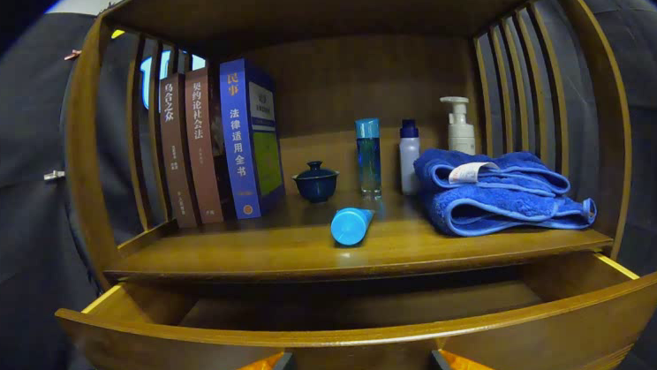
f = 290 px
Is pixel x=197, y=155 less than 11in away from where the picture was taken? No
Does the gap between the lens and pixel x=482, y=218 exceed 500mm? No
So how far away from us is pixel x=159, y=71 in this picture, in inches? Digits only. 14.0
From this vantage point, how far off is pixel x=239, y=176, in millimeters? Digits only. 395
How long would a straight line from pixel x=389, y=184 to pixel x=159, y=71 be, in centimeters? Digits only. 46.2
